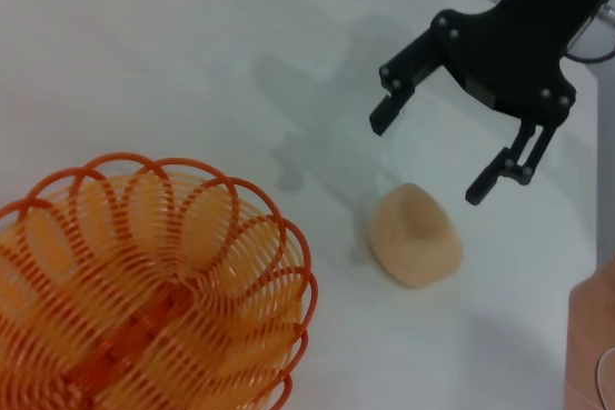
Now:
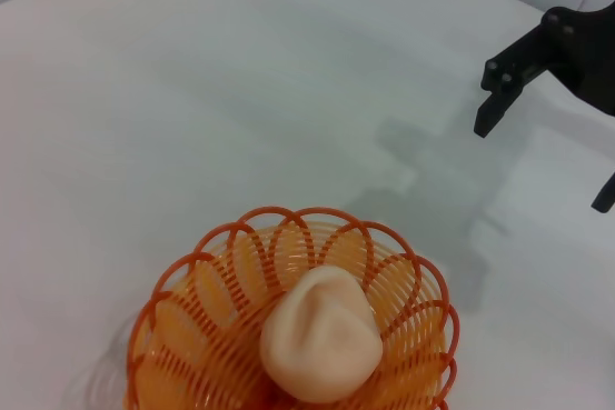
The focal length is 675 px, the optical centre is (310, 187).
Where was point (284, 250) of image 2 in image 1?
[139, 201]
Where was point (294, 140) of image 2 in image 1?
[171, 78]
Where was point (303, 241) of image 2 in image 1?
[162, 193]
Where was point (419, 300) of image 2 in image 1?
[281, 265]
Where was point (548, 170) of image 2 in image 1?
[431, 137]
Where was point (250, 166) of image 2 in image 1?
[118, 101]
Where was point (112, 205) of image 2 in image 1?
out of view
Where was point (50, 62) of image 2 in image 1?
out of view
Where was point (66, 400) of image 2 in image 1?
out of view
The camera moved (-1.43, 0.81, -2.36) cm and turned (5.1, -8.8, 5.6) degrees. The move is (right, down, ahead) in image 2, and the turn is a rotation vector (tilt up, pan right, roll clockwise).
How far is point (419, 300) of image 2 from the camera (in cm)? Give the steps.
Match in image 1: (281, 265)
Lens distortion: small
With the camera's turn undone = (281, 265) rotated by (-5.1, 8.8, -5.6) degrees = (396, 325)
Parallax in y = 325 − 300 = 25 px
Pixels from centre = 325 − 187 = 138 px
Depth = (focal length × move down − pixels from centre × move ahead) / parallax = (675 × 0.81 − 138 × (-2.36)) / 25 = (546.75 − (-325.68)) / 25 = 872.43 / 25 = 34.9 cm
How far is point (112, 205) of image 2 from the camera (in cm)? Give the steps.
Match in image 1: out of view, so can't triangulate
Depth ≈ 38.6 cm
